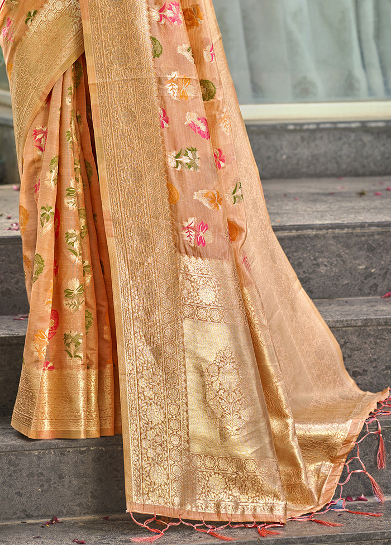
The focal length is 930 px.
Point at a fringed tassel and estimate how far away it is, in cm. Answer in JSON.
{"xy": [364, 513], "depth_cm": 173.2}
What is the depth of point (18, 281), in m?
2.088
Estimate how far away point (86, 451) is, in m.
1.764
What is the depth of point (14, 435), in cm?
178.5
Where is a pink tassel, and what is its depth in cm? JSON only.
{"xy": [381, 453], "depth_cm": 181.2}
